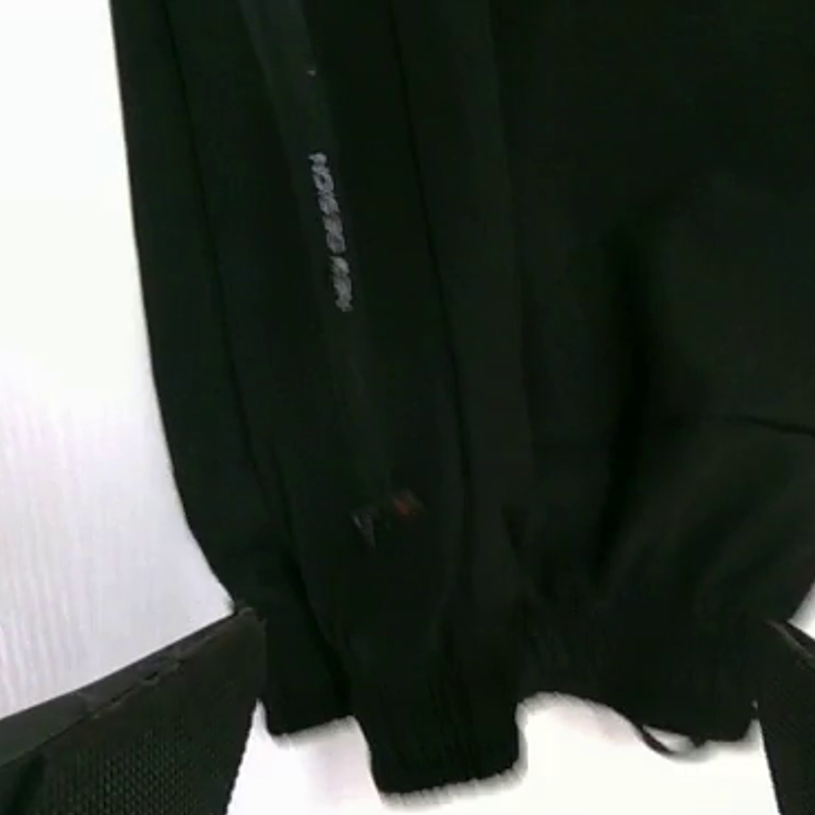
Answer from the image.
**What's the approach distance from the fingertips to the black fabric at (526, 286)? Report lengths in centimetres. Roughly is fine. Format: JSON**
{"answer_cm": 13}

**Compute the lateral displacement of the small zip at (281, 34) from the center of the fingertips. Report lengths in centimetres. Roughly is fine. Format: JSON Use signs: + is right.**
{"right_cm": -5}

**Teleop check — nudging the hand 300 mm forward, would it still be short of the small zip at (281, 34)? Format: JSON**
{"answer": false}

